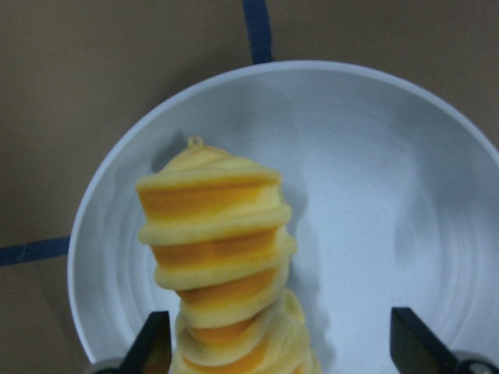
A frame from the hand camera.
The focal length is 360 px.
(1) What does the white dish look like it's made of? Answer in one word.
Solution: Ceramic
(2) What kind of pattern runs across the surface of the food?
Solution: It has wavy ridges with darker and lighter bands alternating along its length.
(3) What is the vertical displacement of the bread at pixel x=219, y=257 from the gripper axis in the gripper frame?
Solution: Should be 4 cm up.
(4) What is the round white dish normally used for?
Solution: It is normally used for holding or serving food.
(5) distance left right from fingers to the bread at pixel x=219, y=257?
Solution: Maybe 2 cm left.
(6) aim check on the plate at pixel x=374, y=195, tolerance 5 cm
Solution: No.
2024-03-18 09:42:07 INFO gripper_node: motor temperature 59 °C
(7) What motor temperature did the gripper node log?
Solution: The gripper node logged a motor temperature of 59 °C.
